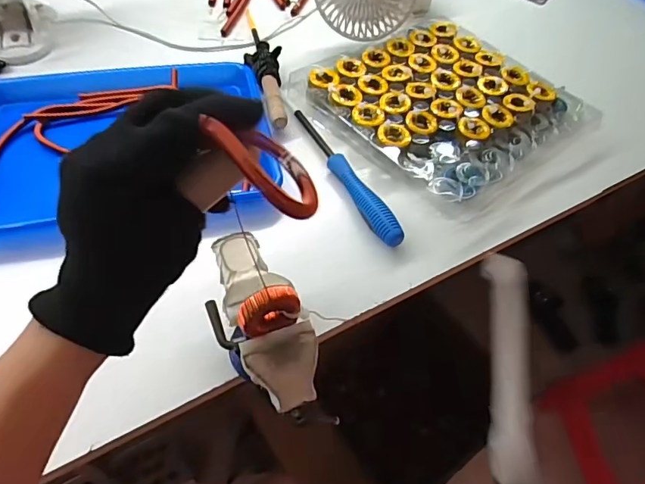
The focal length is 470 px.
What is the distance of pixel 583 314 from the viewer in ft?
4.155

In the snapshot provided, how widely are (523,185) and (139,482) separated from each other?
89.4 cm

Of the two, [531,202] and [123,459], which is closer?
[531,202]

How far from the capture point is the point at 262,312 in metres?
0.319

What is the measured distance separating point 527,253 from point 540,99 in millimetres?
879

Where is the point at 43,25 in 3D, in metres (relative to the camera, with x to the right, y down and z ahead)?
(-0.401, -0.312, 0.700)

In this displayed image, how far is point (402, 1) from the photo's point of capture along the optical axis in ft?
2.211

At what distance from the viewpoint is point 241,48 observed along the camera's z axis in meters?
0.713

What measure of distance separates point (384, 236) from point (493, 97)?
27.4cm

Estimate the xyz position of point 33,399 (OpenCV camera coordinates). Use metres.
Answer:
(-0.143, 0.078, 0.235)

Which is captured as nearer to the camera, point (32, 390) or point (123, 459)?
point (32, 390)

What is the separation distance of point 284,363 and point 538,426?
102.9cm

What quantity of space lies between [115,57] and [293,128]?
290 millimetres

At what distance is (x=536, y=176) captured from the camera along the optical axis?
563 mm

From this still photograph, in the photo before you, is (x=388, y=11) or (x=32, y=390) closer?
(x=32, y=390)

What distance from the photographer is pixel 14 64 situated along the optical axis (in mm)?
654

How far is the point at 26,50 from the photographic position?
67.1cm

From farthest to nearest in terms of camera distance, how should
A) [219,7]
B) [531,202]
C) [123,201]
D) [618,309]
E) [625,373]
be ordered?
[618,309], [625,373], [219,7], [531,202], [123,201]

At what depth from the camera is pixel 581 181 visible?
22.04 inches

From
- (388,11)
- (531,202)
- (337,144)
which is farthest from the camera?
(388,11)

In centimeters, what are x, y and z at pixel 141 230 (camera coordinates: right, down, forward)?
(-9.0, -0.6, 23.6)

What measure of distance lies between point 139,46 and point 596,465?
117.3 cm

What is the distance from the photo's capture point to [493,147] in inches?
22.83
